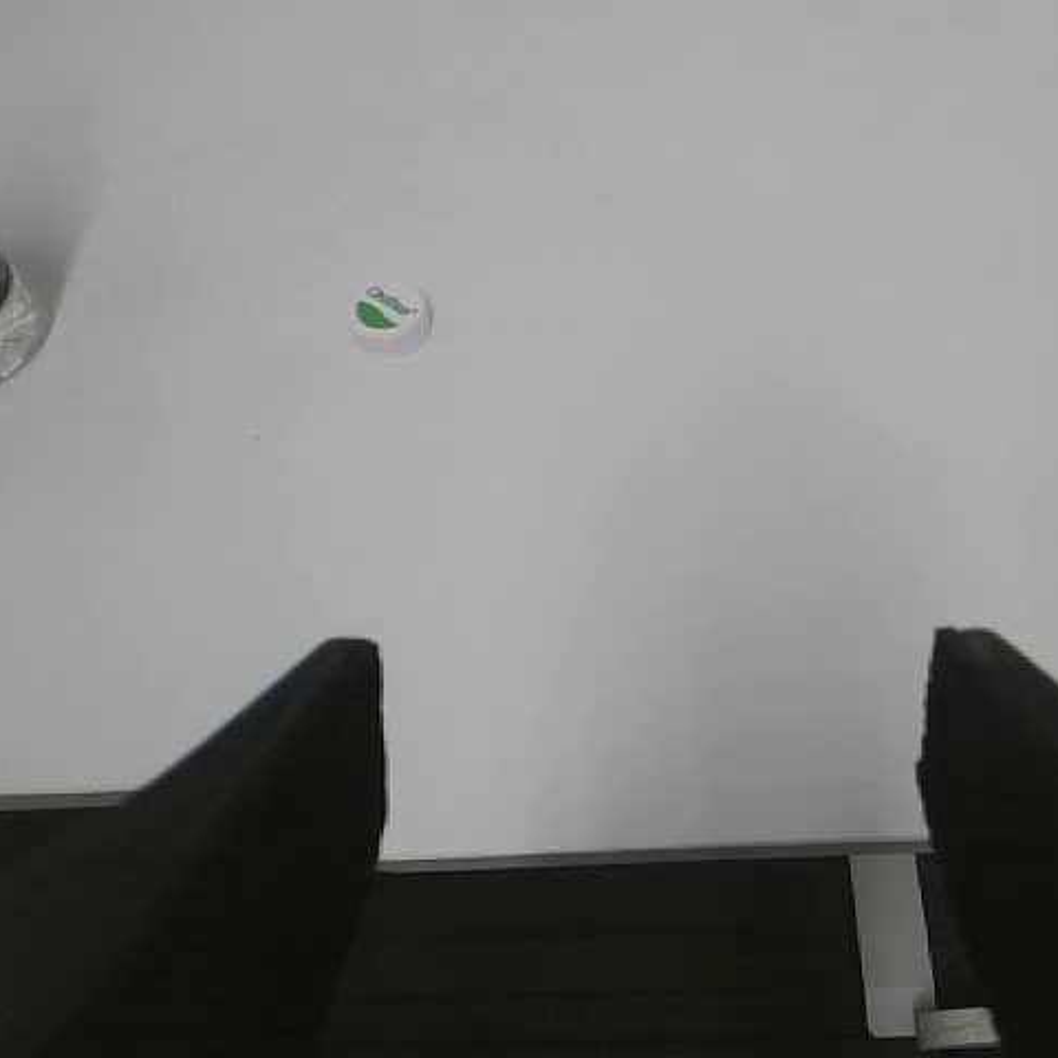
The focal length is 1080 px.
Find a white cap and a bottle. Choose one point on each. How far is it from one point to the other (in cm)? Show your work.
White cap: pixel (389, 320), depth ≈ 44.4 cm
Bottle: pixel (1, 320), depth ≈ 40.8 cm
Offset in the image plane ≈ 13.5 cm
Depth offset = 44.4 − 40.8 = 3.6 cm
Straight-line distance = √(offset in the image plane² + depth offset²) = √(13.5² + 3.6²) = 14.0 cm
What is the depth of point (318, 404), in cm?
42.5
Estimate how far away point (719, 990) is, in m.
1.008
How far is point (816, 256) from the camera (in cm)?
46.6
